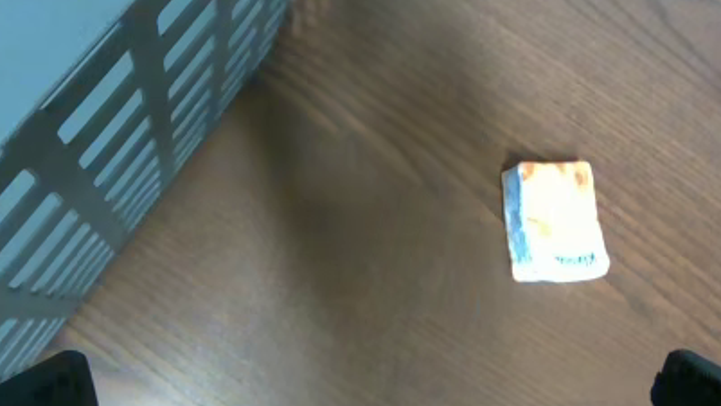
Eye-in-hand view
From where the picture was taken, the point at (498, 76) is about 0.413 metres away.
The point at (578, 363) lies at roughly 0.375 metres from the camera.
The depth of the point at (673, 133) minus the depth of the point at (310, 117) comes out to 0.057 metres.
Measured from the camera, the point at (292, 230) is 0.356 metres away.
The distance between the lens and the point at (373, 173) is 0.376 metres.
